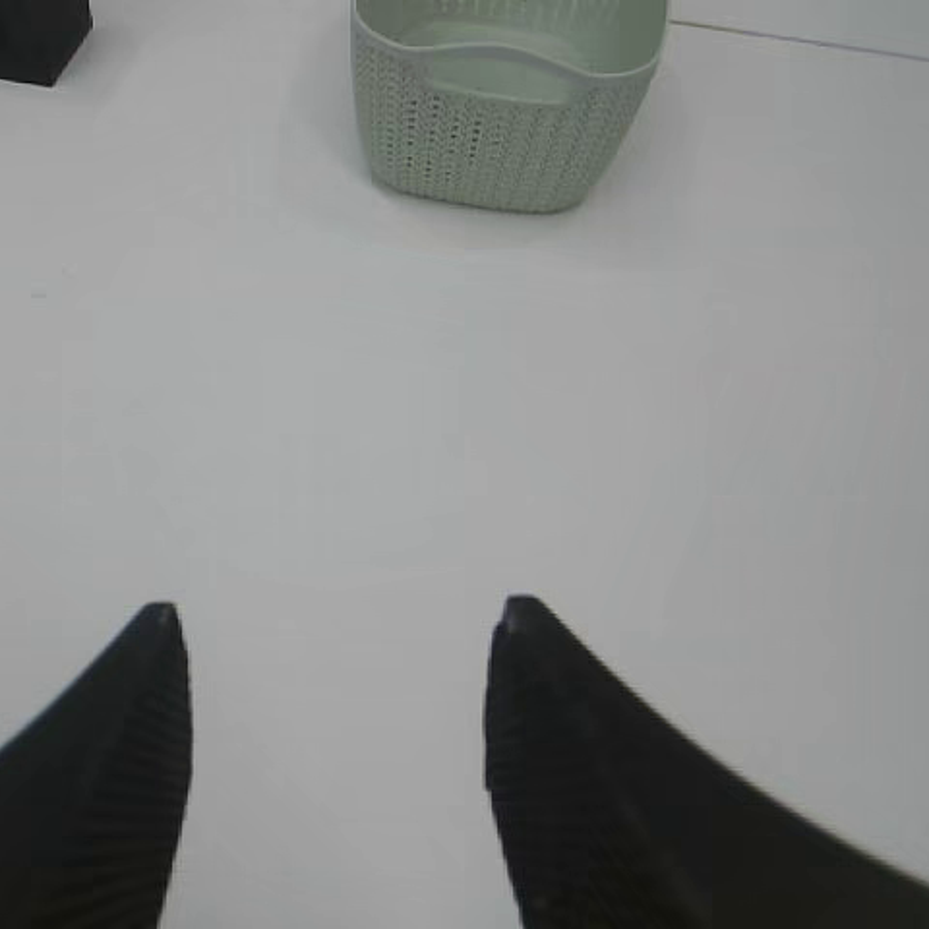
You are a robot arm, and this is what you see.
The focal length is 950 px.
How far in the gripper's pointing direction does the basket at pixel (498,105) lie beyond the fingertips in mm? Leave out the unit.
365
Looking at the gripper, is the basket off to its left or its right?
right
